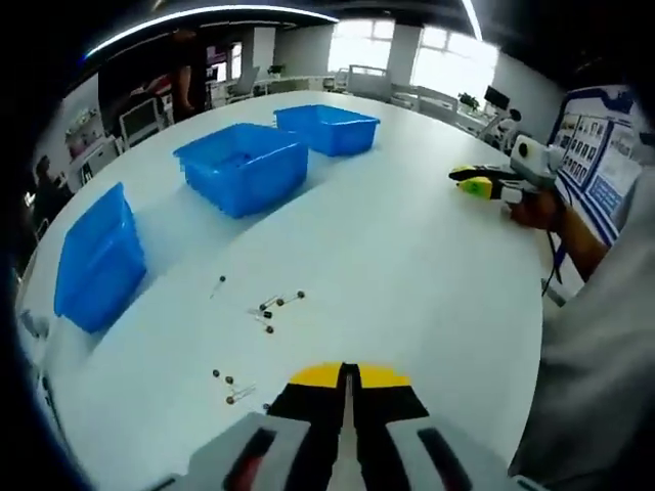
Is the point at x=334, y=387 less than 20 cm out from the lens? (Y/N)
Y

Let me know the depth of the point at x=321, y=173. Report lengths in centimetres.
Maybe 26.4 cm.

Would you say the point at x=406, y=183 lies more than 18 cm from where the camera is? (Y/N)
Y

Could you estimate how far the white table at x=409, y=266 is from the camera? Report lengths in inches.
Depth: 7.1 in.

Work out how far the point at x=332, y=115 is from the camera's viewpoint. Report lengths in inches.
Its depth is about 14.3 in.

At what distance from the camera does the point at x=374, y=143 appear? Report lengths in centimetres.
Looks like 36.3 cm.

